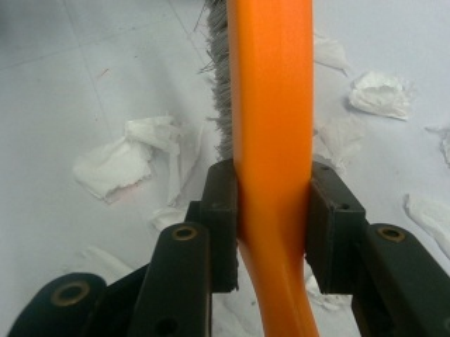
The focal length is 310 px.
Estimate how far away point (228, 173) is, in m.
0.097
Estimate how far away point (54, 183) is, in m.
0.213
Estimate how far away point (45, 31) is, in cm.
27.6
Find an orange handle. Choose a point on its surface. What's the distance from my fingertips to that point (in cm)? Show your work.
Where the fingertips would meet: pixel (265, 185), depth ≈ 11.2 cm
Orange handle: pixel (269, 24), depth ≈ 8.0 cm
Ahead = object depth − fingertip depth = 8.0 − 11.2 = -3.2 cm
Right of the fingertips ≈ -0.1 cm
Down from the fingertips ≈ -4.5 cm
Straight-line distance = √(ahead² + right² + down²) = √((-3.2)² + (-0.1)² + (-4.5)²) = 5.5 cm
